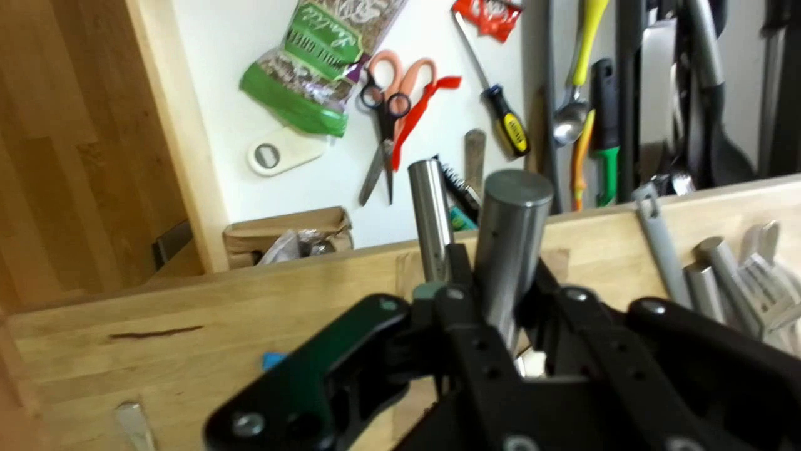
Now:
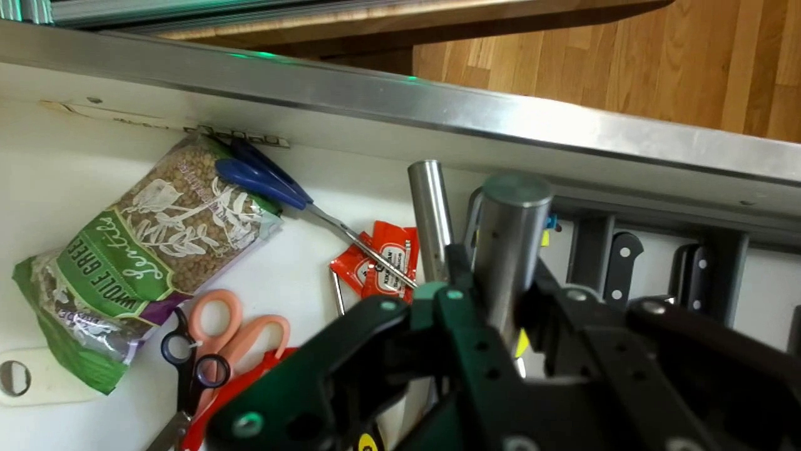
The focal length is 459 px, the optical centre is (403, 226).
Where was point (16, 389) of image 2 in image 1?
[269, 165]
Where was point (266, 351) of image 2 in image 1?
[425, 86]
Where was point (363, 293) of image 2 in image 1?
[478, 23]
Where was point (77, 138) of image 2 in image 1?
out of view
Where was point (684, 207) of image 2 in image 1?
out of view
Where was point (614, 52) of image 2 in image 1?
out of view
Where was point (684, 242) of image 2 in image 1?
out of view
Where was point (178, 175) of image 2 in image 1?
out of view
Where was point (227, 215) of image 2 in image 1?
out of view
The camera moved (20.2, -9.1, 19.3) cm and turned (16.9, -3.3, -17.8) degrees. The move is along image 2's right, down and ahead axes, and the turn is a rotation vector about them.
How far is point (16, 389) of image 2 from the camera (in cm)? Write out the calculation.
In image 1: (269, 165)
Lens distortion: small
With the camera's turn undone = (269, 165) rotated by (-16.9, 3.3, 17.8) degrees = (302, 266)
Parallax in x = 302 − 16 = 286 px
Pixels from centre = 302 − 403 = -101 px
Depth = (focal length × move right − pixels from centre × move ahead) / parallax = (459 × 20.2 − (-101) × 19.3) / 286 = (9271.8 − (-1949.3)) / 286 = 11221.1 / 286 = 39.2 cm
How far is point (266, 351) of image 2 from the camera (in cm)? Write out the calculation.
In image 1: (425, 86)
Lens distortion: small
With the camera's turn undone = (425, 86) rotated by (-16.9, 3.3, 17.8) degrees = (470, 240)
Parallax in x = 470 − 266 = 204 px
Pixels from centre = 470 − 403 = 67 px
Depth = (focal length × move right − pixels from centre × move ahead) / parallax = (459 × 20.2 − 67 × 19.3) / 204 = (9271.8 − 1293.1) / 204 = 7978.7 / 204 = 39.1 cm
